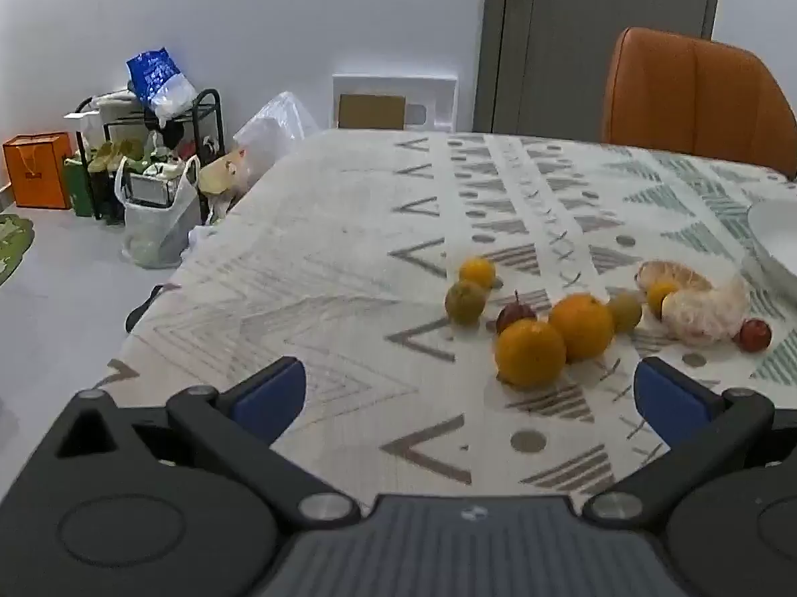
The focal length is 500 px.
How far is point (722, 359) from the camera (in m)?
0.304
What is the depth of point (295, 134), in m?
1.595
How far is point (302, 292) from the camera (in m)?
0.326
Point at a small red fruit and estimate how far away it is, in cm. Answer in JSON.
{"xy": [753, 338], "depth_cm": 30.5}
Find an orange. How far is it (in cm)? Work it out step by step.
Pixel: (583, 320)
Edges: (569, 296), (599, 354)
Apparent span = sqrt((599 - 569)^2 + (354 - 296)^2) = 65 px
True span: about 4.0 cm
Distance from the camera = focal length * true span / apparent span = 500 * 4.0 / 65 = 30.8 cm
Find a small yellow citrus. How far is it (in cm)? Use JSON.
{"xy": [478, 271], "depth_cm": 34.7}
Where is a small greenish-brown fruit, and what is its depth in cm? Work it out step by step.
Pixel: (463, 302)
Edges: (457, 323), (471, 282)
Apparent span = sqrt((471 - 457)^2 + (323 - 282)^2) = 43 px
True span: about 2.8 cm
Distance from the camera = focal length * true span / apparent span = 500 * 2.8 / 43 = 32.6 cm
